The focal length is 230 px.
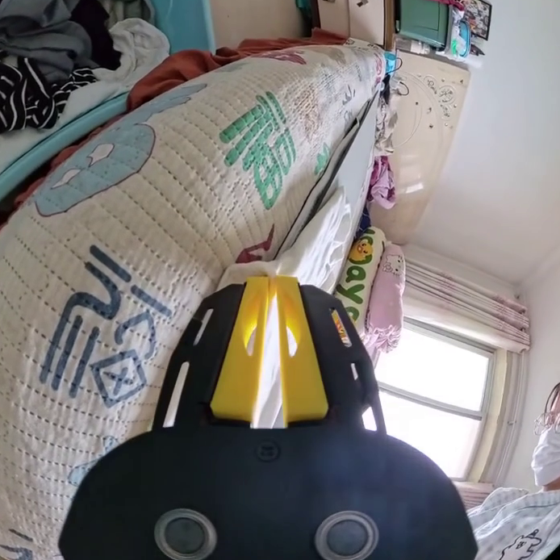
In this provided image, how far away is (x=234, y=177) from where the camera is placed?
19.0 centimetres

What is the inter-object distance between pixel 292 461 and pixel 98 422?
0.505ft

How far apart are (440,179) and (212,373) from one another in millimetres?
2735

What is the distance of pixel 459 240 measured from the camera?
90.34 inches

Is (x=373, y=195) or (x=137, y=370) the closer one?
(x=137, y=370)

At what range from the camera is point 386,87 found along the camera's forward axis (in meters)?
1.039

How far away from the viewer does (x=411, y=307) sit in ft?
7.953

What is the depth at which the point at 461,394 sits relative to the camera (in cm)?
216.1

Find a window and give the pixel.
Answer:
(431, 394)

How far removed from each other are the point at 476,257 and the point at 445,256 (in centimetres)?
43.2

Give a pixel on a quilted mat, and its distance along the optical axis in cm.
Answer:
(149, 217), 13.5 cm

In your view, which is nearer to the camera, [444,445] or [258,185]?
[258,185]

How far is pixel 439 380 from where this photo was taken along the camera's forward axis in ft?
7.607

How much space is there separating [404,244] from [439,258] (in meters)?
0.525

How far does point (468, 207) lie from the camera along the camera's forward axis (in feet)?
6.333

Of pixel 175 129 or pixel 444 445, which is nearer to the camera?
pixel 175 129

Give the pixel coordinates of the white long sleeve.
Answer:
(323,241)

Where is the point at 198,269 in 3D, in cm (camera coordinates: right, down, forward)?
(-6.6, -0.8, 17.7)

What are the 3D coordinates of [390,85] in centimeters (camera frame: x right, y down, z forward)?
(75.4, -129.0, 107.7)

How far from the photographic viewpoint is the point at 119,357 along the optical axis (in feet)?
0.405
